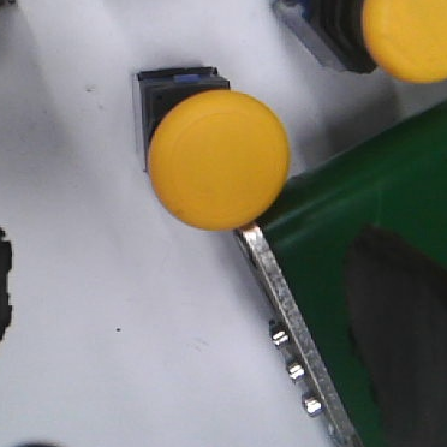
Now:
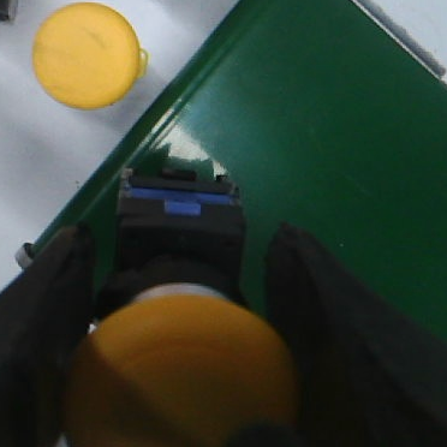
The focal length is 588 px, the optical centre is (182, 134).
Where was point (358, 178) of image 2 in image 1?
out of view
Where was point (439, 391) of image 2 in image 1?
on the gripper
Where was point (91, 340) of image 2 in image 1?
on the gripper
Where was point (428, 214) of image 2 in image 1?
out of view
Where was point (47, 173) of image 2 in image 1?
hidden
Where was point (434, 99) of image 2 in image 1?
out of view
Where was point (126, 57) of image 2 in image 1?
out of view
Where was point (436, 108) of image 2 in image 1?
out of view
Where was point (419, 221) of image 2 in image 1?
out of view
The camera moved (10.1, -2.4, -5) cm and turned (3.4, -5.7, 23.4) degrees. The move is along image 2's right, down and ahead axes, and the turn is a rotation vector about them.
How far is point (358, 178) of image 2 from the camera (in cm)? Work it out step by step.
Same point in image 1: out of view, so can't triangulate
Estimated depth ≈ 22.9 cm
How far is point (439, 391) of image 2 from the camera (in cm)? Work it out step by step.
Same point in image 1: it moves with the camera, so can't triangulate
Estimated depth ≈ 6.8 cm
